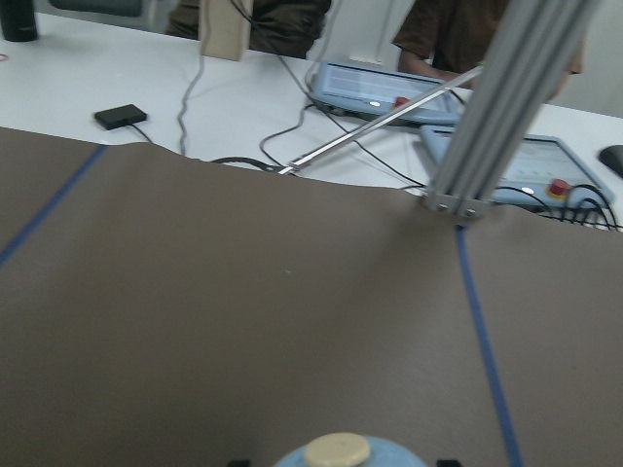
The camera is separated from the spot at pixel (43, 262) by 37 centimeters.
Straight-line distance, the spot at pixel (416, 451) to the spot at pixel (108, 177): 39 centimeters.
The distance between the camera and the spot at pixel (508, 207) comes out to 52 centimeters.
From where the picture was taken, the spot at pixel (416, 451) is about 29 centimeters away.
